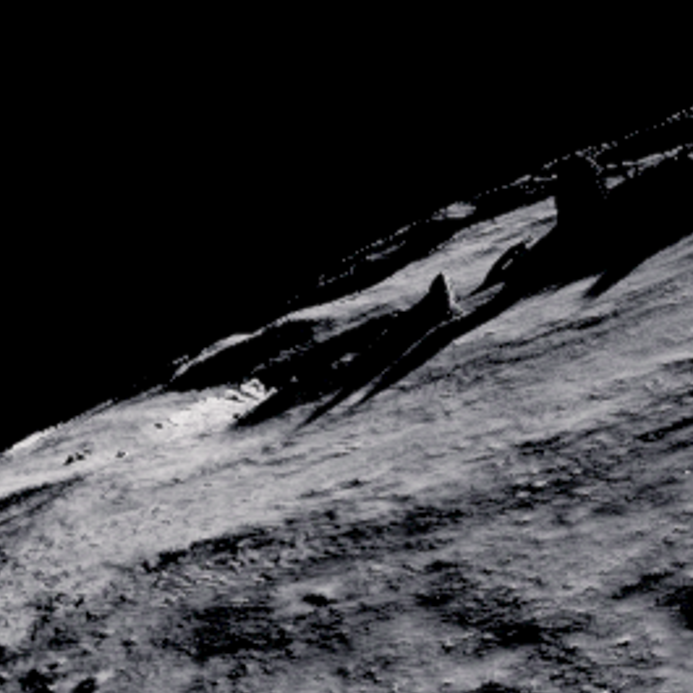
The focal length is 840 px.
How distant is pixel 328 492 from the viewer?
66.3ft

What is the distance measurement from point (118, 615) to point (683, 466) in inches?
474

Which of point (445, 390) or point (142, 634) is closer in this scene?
point (142, 634)

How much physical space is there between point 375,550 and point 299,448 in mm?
14794

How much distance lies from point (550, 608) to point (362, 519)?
7.60 metres

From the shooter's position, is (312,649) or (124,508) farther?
(124,508)

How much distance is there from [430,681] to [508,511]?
4.64m

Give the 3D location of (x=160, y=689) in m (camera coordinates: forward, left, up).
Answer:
(12.66, 2.92, -5.37)

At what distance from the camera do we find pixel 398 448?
21.9m

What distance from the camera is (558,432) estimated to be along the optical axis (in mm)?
16423

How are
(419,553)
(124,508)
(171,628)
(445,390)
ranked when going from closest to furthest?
1. (419,553)
2. (171,628)
3. (445,390)
4. (124,508)

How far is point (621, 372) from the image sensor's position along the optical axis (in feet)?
61.8

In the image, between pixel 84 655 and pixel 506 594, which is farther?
pixel 84 655

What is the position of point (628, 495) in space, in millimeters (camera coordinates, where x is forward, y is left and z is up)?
(11392, -4018, -2104)

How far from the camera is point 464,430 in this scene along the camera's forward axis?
67.8 feet

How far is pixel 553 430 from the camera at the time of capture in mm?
16815

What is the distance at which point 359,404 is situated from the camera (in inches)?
1327

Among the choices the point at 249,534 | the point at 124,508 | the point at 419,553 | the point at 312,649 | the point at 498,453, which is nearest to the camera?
the point at 312,649

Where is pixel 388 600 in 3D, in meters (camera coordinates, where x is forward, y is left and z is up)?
(11.83, -0.60, -3.73)

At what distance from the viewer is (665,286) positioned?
26.9 metres

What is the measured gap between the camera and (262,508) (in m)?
21.6

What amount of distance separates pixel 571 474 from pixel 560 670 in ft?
19.6

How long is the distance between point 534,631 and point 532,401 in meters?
11.9
